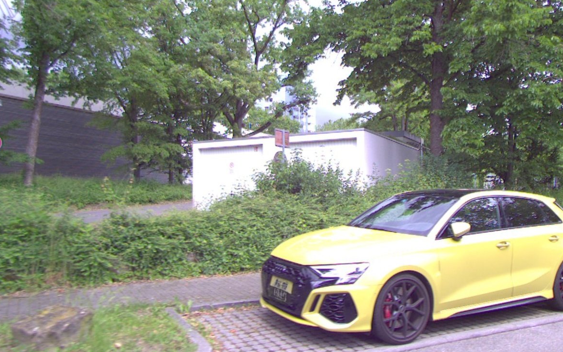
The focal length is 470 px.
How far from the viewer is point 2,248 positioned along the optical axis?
6.63 metres

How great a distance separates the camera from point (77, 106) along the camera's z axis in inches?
1277

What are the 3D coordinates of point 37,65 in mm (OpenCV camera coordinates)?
(-10173, -4458, 20479)

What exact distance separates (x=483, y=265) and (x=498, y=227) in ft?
1.61

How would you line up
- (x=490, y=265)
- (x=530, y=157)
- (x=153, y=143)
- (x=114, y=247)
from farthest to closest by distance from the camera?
1. (x=153, y=143)
2. (x=530, y=157)
3. (x=114, y=247)
4. (x=490, y=265)

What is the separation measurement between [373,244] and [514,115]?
933 cm

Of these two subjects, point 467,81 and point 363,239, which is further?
point 467,81

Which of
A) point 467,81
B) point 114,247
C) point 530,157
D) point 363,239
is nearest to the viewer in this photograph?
point 363,239

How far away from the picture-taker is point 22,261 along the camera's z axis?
6.67m

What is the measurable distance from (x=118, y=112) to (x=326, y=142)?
65.4 ft

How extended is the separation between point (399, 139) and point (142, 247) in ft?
41.3

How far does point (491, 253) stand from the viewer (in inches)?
194

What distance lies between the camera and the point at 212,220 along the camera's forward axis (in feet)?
27.5

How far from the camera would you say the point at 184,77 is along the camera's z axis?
1055 inches

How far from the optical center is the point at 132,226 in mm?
7398

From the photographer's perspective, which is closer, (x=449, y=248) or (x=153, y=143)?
(x=449, y=248)

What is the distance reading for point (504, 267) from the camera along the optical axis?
16.5ft

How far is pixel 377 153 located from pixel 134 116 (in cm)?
1808

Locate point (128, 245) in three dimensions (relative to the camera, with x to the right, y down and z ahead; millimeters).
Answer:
(-2276, 999, 7198)

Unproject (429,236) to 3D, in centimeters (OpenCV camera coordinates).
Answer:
(147, 58, 462)

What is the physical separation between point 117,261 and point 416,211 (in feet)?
14.2

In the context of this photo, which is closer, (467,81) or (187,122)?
(467,81)

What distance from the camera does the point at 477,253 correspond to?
4822mm
